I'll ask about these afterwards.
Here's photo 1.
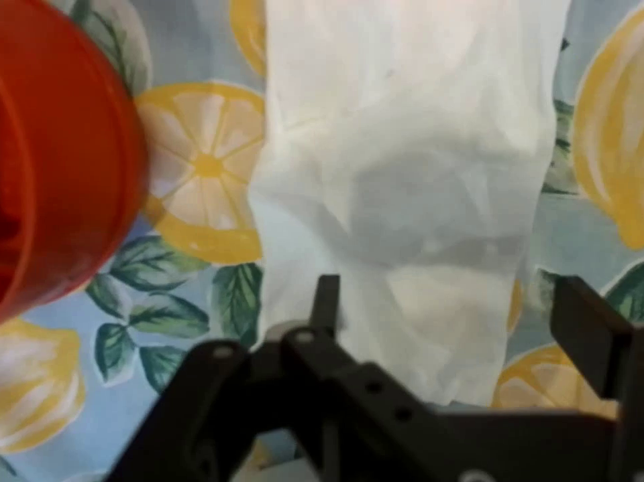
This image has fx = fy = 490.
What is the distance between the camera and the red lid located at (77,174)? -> 6.0 inches
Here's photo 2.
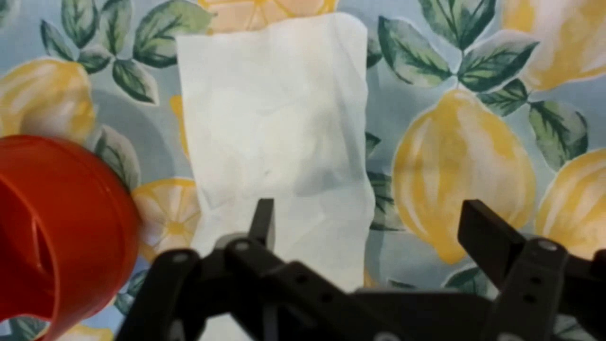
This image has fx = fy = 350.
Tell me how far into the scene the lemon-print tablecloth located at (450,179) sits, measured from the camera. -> 7.3 inches
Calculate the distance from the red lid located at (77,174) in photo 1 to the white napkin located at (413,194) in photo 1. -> 4.3 inches
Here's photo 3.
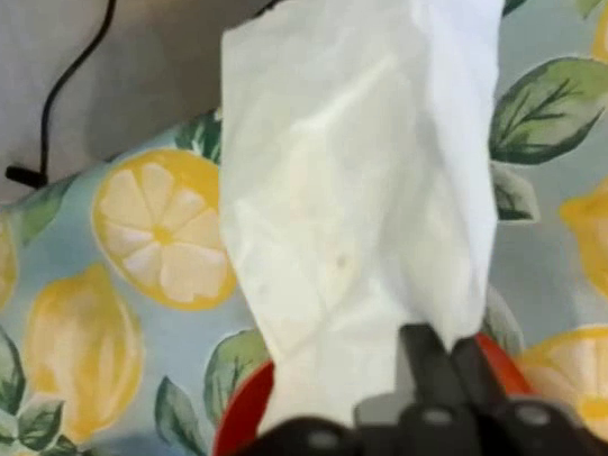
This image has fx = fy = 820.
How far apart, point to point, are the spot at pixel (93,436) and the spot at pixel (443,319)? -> 11.4 inches
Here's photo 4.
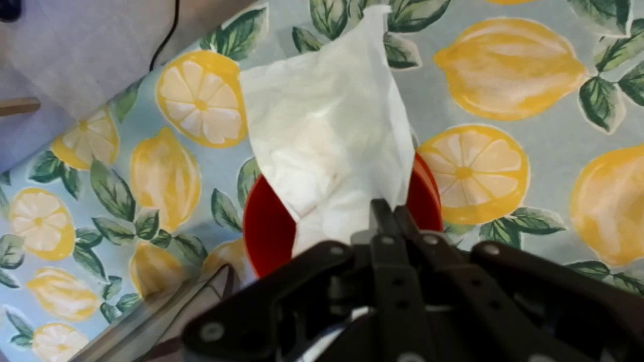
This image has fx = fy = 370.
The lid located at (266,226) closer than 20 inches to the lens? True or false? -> True
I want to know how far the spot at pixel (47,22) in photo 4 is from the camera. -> 45.1 inches
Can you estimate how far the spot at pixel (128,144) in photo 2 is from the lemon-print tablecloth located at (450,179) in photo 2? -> 7.7 inches
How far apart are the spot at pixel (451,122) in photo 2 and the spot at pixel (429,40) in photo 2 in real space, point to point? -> 1.7 inches
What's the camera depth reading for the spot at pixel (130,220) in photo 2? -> 8.3 inches
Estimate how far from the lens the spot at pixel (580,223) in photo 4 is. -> 9.7 inches
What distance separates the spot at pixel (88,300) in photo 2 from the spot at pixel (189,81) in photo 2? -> 5.2 inches
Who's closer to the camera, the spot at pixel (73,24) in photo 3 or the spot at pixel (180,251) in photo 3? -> The spot at pixel (180,251) in photo 3
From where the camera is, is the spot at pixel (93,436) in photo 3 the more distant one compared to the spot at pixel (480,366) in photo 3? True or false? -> True
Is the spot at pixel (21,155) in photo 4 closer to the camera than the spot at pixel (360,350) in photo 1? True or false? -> False
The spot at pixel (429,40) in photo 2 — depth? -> 6.9 inches
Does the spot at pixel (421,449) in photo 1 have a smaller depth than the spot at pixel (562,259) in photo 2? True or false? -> True
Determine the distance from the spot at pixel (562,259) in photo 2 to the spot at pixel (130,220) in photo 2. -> 8.4 inches
